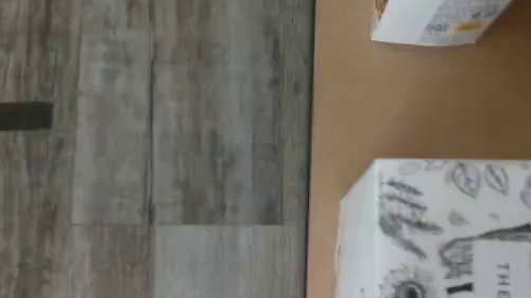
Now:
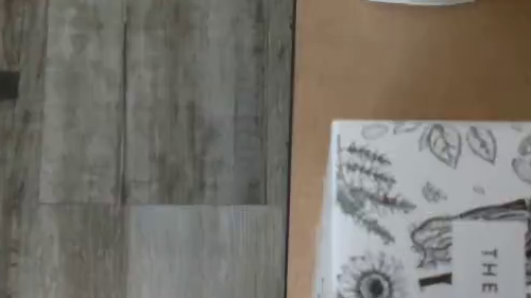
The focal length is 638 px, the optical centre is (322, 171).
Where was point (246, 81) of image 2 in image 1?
[264, 111]
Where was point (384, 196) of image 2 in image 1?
[418, 221]
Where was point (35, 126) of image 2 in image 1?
[68, 153]
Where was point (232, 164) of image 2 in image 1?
[250, 188]
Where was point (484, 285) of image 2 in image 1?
[499, 292]
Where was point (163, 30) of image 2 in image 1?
[187, 64]
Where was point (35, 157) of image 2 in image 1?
[68, 182]
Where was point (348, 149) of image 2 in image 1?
[388, 182]
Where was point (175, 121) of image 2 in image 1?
[198, 148]
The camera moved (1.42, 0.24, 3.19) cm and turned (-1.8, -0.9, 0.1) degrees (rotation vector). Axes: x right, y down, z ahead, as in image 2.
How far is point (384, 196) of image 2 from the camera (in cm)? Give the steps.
Same point in image 1: (418, 221)
Lens distortion: small
With the camera's turn undone = (418, 221) rotated by (1.8, 0.9, -0.1) degrees = (428, 201)
Shift in x = 428 - 384 = 44 px
Pixels from centre = 428 - 322 = 106 px
Depth = (focal length × move right - pixels from centre × move ahead) / shift = (638 × 1.42 - 106 × 3.19) / 44 = (905.96 - 338.14) / 44 = 567.82 / 44 = 12.9 cm
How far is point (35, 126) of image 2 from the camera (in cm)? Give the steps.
Same point in image 1: (68, 153)
Lens distortion: small
With the camera's turn undone = (68, 153) rotated by (1.8, 0.9, -0.1) degrees = (79, 134)
Shift in x = 79 - 35 = 44 px
Pixels from centre = 79 - 322 = -243 px
Depth = (focal length × move right - pixels from centre × move ahead) / shift = (638 × 1.42 - (-243) × 3.19) / 44 = (905.96 - (-775.17)) / 44 = 1681.13 / 44 = 38.2 cm
